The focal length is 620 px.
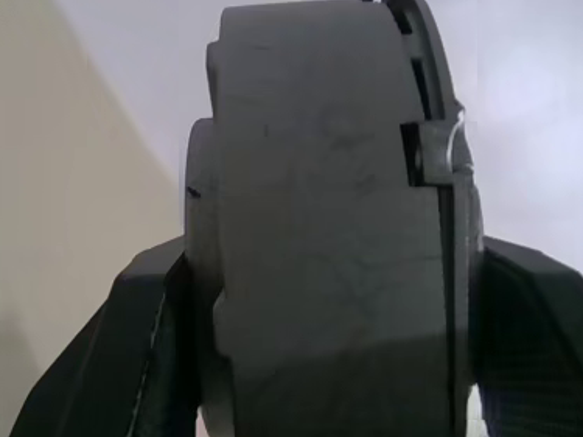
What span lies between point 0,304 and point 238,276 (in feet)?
0.846

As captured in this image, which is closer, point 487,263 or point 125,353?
point 125,353

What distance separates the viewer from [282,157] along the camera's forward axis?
84mm

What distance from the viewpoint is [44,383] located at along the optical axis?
69 mm

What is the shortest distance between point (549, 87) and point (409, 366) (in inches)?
32.71

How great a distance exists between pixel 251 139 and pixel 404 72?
0.083 feet

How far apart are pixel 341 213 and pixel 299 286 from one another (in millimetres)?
11

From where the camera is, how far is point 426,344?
0.262ft

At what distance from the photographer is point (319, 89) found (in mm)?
89

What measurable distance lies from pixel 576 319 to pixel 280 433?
0.039 metres

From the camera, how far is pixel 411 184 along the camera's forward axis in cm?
8.5

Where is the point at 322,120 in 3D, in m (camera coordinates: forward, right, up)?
(0.086, 0.004, 0.014)

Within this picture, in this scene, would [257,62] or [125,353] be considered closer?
[125,353]

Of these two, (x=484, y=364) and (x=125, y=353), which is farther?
(x=484, y=364)

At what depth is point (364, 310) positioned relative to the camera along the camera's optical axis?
0.261 feet

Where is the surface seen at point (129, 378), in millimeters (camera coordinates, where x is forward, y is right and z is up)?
(65, -17, -17)

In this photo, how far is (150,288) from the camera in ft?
0.266

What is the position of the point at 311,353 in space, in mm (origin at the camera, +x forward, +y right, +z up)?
(79, 3, -17)

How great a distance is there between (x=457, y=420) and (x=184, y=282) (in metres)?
0.042

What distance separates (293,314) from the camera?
0.259ft

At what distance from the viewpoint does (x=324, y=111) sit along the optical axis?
3.43 inches
